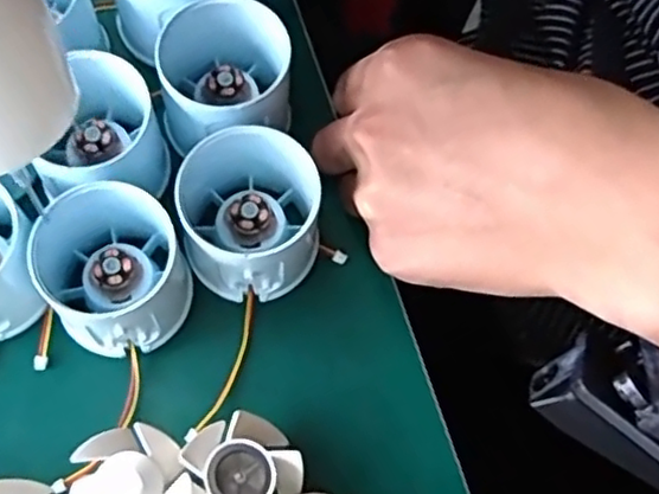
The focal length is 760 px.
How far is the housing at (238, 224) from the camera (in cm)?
29.5
